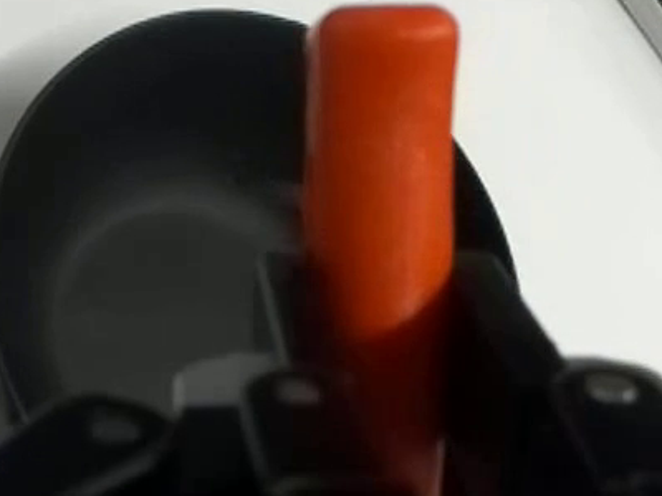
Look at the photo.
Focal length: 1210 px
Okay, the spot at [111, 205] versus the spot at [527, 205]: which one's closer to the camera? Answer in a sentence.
Looking at the spot at [111, 205] and the spot at [527, 205], what sits nearer the lens is the spot at [111, 205].

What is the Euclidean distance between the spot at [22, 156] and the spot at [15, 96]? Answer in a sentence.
distance from the spot at [22, 156] to the spot at [15, 96] is roughly 6 cm

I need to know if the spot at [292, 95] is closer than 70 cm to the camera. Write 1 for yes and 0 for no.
1

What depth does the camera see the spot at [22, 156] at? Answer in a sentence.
The spot at [22, 156] sits 34 cm from the camera.

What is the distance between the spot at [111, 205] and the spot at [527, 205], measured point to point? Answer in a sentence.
The vector from the spot at [111, 205] to the spot at [527, 205] has a length of 19 cm.

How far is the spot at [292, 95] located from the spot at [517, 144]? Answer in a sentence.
The distance from the spot at [292, 95] to the spot at [517, 144] is 15 cm.

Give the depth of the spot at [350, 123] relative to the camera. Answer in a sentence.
The z-distance from the camera to the spot at [350, 123] is 15 cm.

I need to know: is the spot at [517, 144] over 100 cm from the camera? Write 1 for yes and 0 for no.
0

